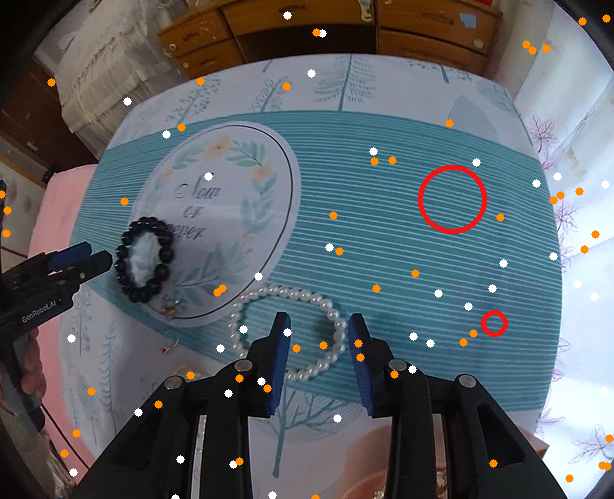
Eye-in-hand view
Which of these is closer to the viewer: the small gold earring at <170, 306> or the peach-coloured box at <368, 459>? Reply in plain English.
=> the peach-coloured box
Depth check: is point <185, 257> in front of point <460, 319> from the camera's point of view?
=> no
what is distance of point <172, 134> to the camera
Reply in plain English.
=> Its depth is about 0.220 m.
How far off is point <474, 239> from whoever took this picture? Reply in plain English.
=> Approximately 0.138 m.
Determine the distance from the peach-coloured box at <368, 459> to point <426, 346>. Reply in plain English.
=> It comes to 0.089 m.
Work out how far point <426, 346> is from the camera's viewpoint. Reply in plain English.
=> Approximately 0.130 m.
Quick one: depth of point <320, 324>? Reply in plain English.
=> I'd estimate 0.144 m.
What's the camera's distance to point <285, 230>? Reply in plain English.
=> It's roughly 0.162 m from the lens.
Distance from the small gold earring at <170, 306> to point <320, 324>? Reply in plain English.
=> My estimate is 0.125 m.
